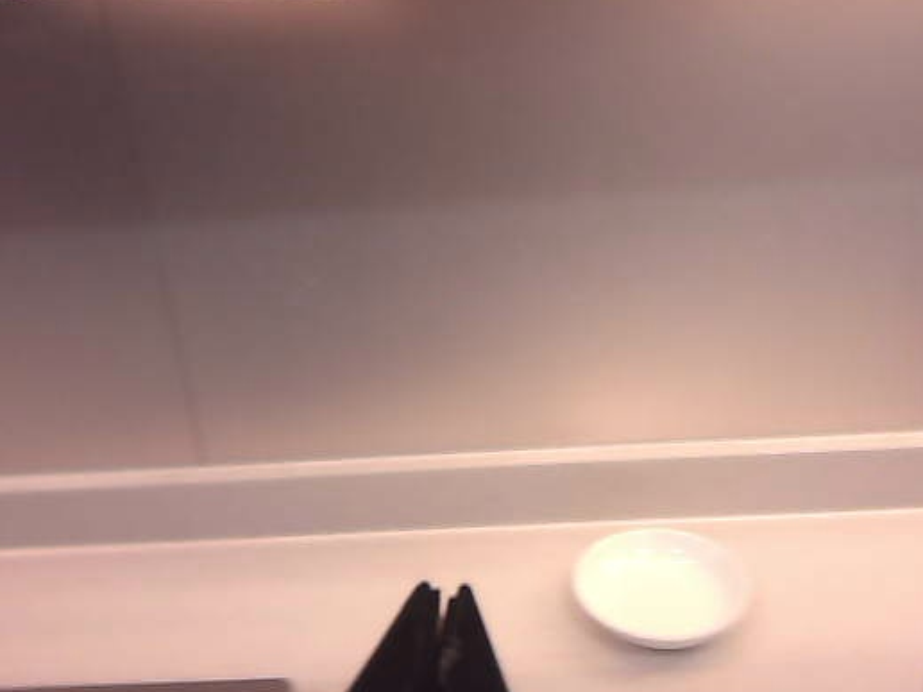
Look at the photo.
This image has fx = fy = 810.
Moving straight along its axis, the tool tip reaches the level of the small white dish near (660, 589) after 272 mm.
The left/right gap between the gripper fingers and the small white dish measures 87 mm right.
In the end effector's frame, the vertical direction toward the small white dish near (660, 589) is down.
